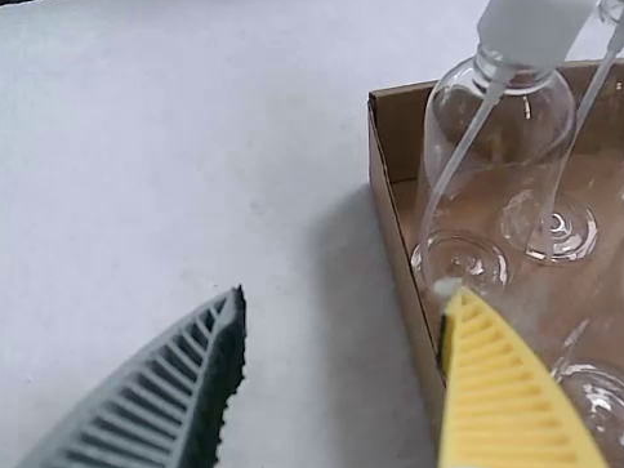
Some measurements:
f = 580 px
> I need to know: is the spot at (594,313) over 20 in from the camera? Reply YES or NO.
NO
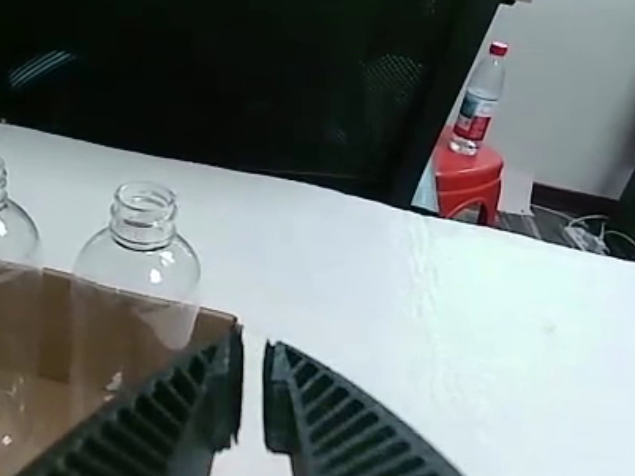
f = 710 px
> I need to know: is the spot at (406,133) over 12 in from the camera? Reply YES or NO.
YES
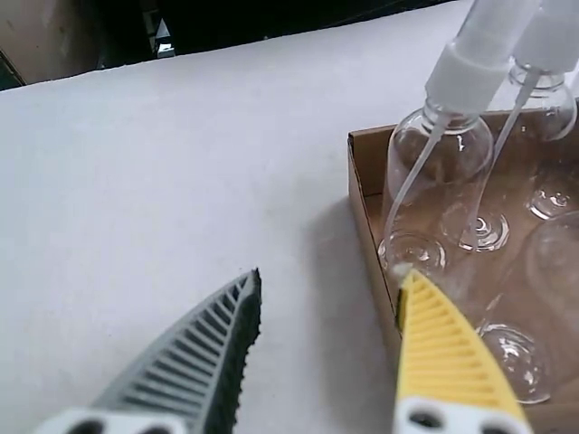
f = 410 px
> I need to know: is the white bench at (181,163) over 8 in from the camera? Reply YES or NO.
YES
